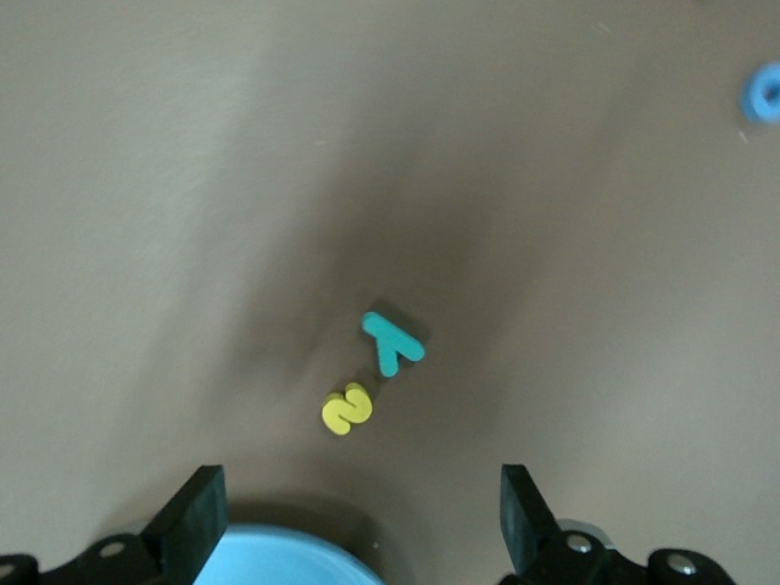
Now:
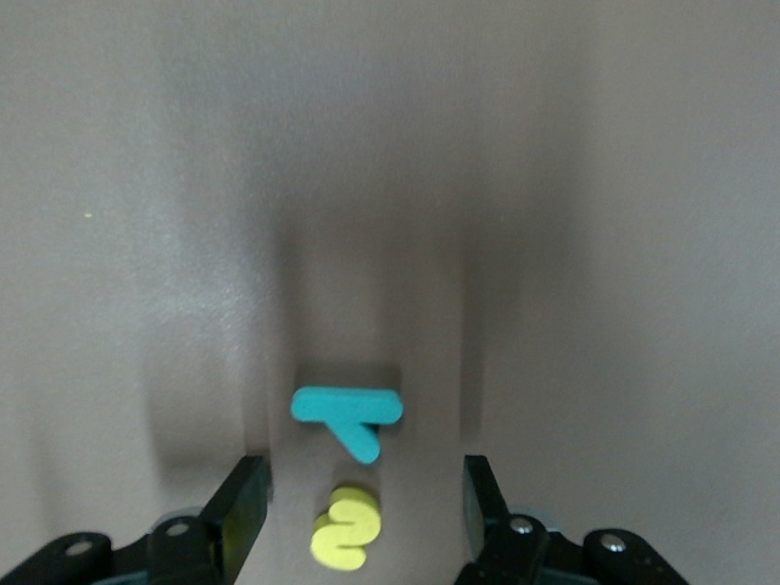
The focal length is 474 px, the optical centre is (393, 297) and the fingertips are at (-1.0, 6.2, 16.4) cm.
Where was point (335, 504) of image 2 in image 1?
[351, 390]
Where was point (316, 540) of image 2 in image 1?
[328, 405]
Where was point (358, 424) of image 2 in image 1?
[394, 351]
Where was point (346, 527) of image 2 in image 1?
[350, 406]
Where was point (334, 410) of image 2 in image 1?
[385, 335]
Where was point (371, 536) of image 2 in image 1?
[360, 420]
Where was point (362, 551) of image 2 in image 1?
[349, 425]
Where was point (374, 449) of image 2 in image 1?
[394, 369]
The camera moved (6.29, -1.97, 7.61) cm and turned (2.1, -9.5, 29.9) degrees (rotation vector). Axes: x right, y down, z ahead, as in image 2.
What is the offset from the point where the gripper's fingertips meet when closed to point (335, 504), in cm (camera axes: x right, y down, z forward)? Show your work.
Same point in image 1: (351, 390)
Lens distortion: small
Without the rotation = (351, 390) rotated by (-2.1, 9.5, -29.9) degrees = (484, 397)
Shift in x = 484 - 335 = 149 px
Pixels from centre = 484 - 393 = 91 px
Depth = (focal length · move right - pixels from centre · move ahead) / shift = (474 · 6.29 - 91 · 7.61) / 149 = (2981.46 - 692.51) / 149 = 2288.95 / 149 = 15.4 cm
Right of the camera = (x - centre x) · depth / focal length = (335 - 393) · 15.4 / 474 = -1.9 cm
Down from the camera = (y - centre y) · depth / focal length = (504 - 297) · 15.4 / 474 = 6.7 cm
From the fingertips = (right, down, depth) - fingertips = (-1.9, 6.7, 15.4) - (-1.0, 6.2, 16.4) = (-0.9, 0.5, -1.0) cm
Would closing now pinch that exact spot? yes
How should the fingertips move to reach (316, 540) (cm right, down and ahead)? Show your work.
Same point in image 1: (328, 405)
Lens distortion: small
Without the rotation = (328, 405) rotated by (-2.1, 9.5, -29.9) degrees = (471, 421)
Shift in x = 471 - 316 = 155 px
Pixels from centre = 471 - 393 = 78 px
Depth = (focal length · move right - pixels from centre · move ahead) / shift = (474 · 6.29 - 78 · 7.61) / 155 = (2981.46 - 593.58) / 155 = 2387.88 / 155 = 15.4 cm
Right of the camera = (x - centre x) · depth / focal length = (316 - 393) · 15.4 / 474 = -2.5 cm
Down from the camera = (y - centre y) · depth / focal length = (540 - 297) · 15.4 / 474 = 7.9 cm
From the fingertips = (right, down, depth) - fingertips = (-2.5, 7.9, 15.4) - (-1.0, 6.2, 16.4) = (-1.5, 1.7, -1.0) cm
Would closing now pinch that exact spot? maybe
